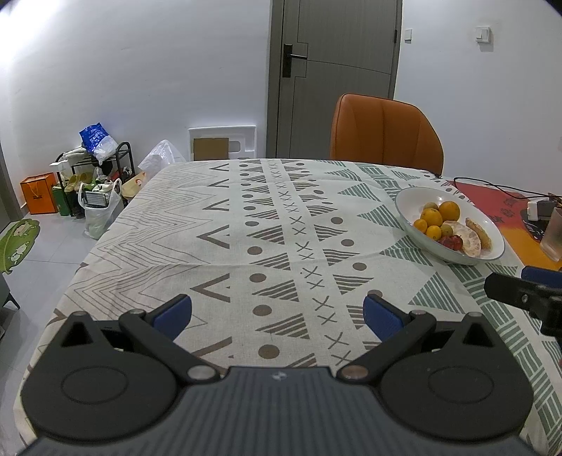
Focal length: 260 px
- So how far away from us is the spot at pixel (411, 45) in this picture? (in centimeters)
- 120.4 cm
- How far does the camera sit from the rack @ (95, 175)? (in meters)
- 1.514 m
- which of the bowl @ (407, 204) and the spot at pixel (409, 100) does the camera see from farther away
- The spot at pixel (409, 100)
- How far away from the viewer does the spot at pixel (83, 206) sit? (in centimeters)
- 137.5 cm
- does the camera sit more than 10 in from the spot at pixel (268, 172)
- Yes
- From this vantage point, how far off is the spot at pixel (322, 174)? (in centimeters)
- 51.9 cm
